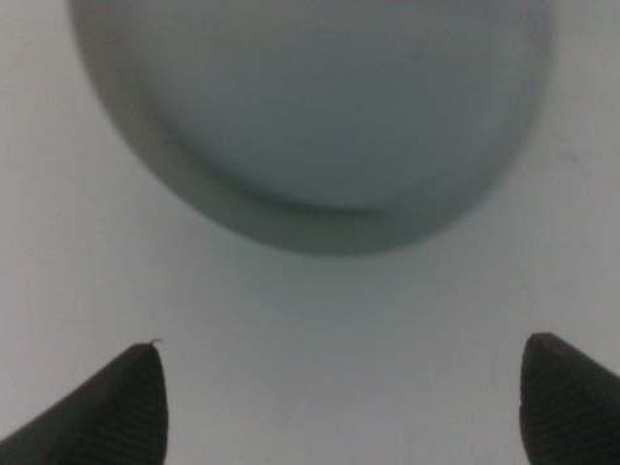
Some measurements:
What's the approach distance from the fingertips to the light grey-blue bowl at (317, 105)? About 14 cm along the axis.
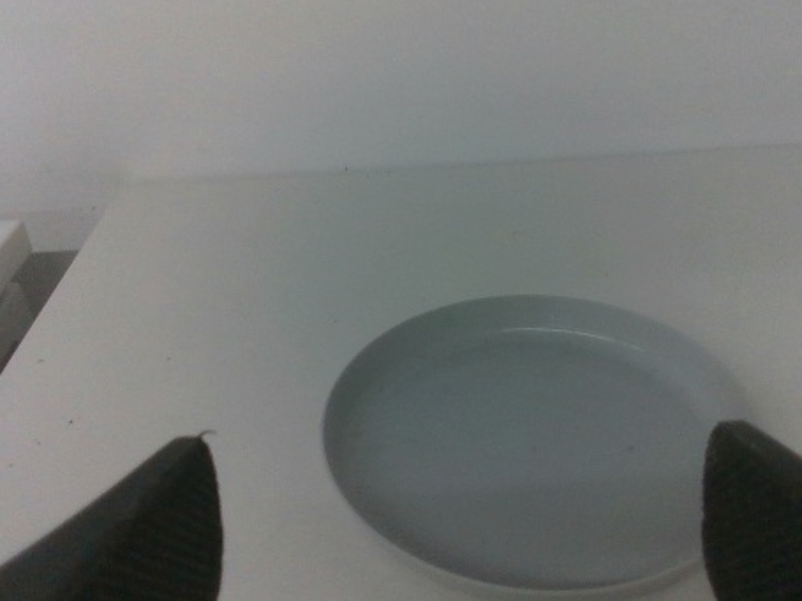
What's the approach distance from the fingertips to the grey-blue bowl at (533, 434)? About 21 cm along the axis.
